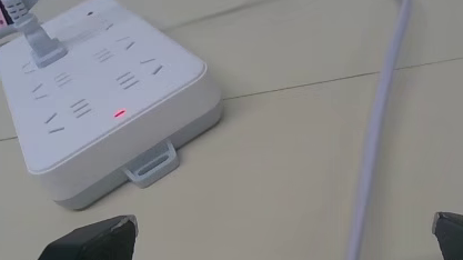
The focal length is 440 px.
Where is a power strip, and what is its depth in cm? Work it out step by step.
Location: (107, 98)
Edge pixels: (21, 144), (190, 53)
Size in the image = √((190 - 21)² + (144 - 53)²) = 192 px
Physical size ≈ 9.2 cm
Depth = focal length × physical size / size in the image = 440 × 9.2 / 192 = 21.1 cm
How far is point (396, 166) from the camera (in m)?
0.167
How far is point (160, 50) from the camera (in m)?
0.231
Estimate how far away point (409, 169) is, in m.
0.164
